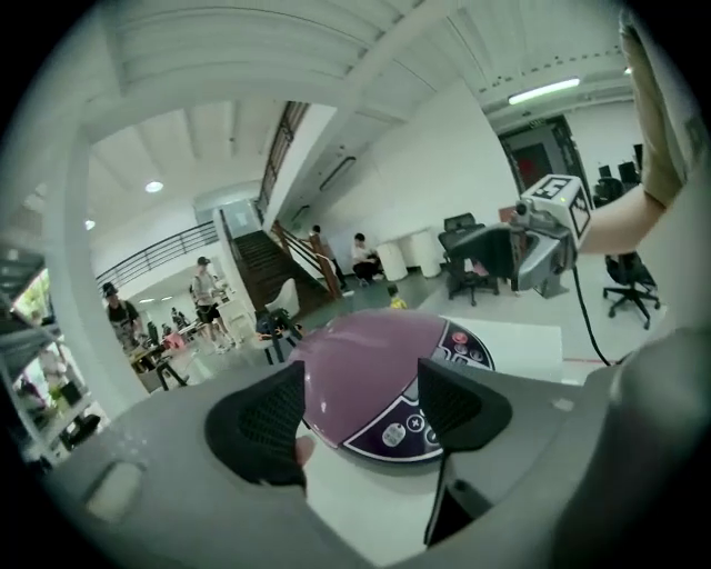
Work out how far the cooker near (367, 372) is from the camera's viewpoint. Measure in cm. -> Around 18.2 cm
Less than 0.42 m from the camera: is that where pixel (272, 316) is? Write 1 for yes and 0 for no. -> 0
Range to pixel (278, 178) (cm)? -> Around 304.0 cm
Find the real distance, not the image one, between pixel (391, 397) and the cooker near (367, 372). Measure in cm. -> Around 4.4 cm
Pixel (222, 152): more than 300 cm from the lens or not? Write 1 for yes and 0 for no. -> 1
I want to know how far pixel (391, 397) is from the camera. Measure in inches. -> Around 5.7 in
